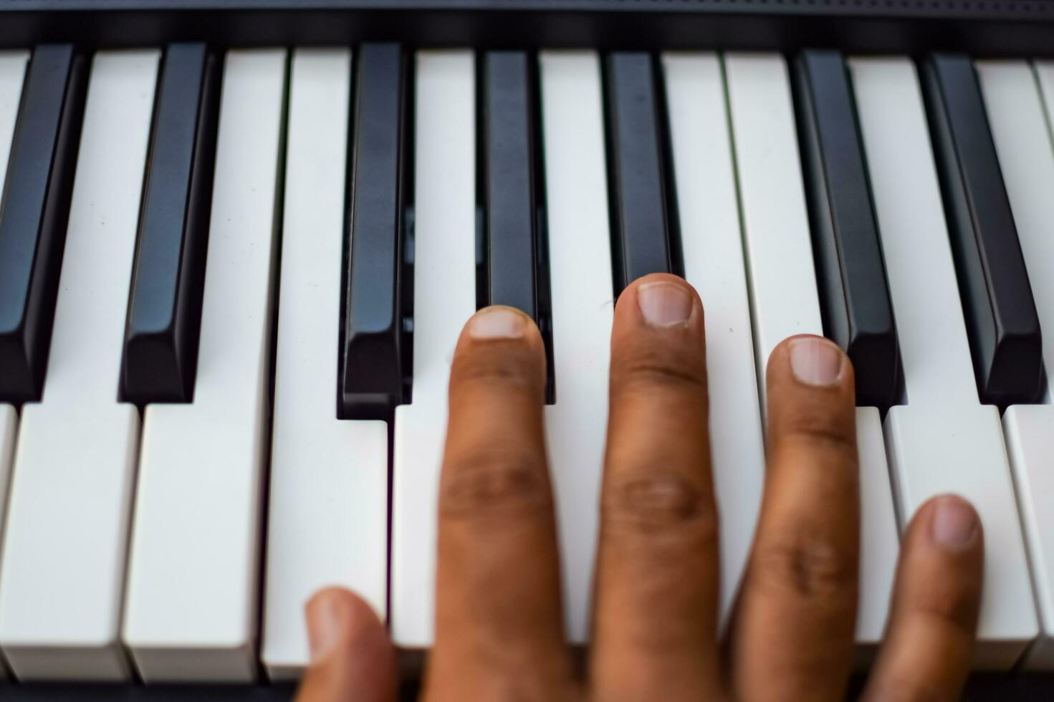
Planning a pinch grasp on the white piano key located at (218, 418): how wide is it? Reply in plain English.

For the white piano key located at (218, 418), the width is 2.3 centimetres.

will need to grip the black piano key located at (375, 239), how wide is it
Reply in plain English.

A gripper closing on the black piano key located at (375, 239) needs an opening of about 1.0 centimetres.

What depth would a depth sensor at the camera report for the white piano key located at (218, 418)? Reply in plain English.

The camera is separated from the white piano key located at (218, 418) by 29.3 centimetres.

